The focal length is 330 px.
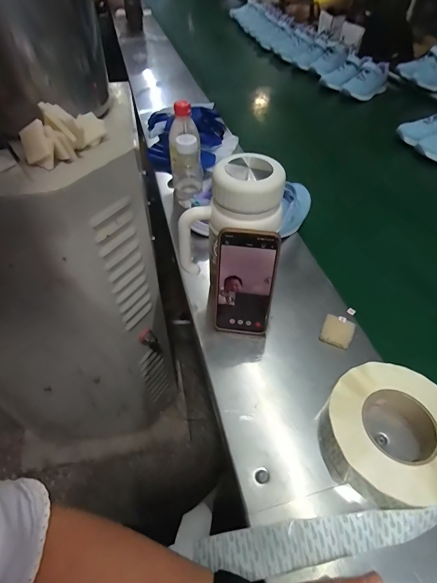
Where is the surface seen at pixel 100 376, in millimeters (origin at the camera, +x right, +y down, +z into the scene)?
(-276, 198, 772)

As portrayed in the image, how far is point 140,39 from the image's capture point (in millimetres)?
1626

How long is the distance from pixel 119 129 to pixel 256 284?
32.5 cm

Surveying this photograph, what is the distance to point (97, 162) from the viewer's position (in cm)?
46.1

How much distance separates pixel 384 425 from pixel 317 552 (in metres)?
0.166

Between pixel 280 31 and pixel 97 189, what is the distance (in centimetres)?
147.9

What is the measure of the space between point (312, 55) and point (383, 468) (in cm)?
146.7

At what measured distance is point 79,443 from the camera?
100.9 centimetres

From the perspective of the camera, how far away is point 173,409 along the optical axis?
111.9cm

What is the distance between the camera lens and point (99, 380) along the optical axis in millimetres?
779

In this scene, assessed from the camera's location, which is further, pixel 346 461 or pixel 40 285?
pixel 40 285

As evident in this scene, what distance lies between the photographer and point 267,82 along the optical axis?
1.431m

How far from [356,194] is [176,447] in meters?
0.887

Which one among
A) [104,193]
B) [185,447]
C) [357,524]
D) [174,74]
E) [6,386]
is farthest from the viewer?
[174,74]

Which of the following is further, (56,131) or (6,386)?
(6,386)

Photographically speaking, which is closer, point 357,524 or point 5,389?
point 357,524

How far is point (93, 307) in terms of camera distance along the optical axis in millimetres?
603

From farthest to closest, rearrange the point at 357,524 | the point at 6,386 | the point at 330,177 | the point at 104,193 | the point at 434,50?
the point at 434,50 > the point at 330,177 > the point at 6,386 > the point at 104,193 > the point at 357,524

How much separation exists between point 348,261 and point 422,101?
2.507 feet

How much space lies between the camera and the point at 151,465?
1.004 meters

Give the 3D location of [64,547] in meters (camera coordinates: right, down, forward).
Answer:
(-0.127, 0.210, 0.271)

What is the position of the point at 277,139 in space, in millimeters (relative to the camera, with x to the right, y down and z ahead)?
(252, -648, 1403)

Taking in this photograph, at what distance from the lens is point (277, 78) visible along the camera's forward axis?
1.407 meters
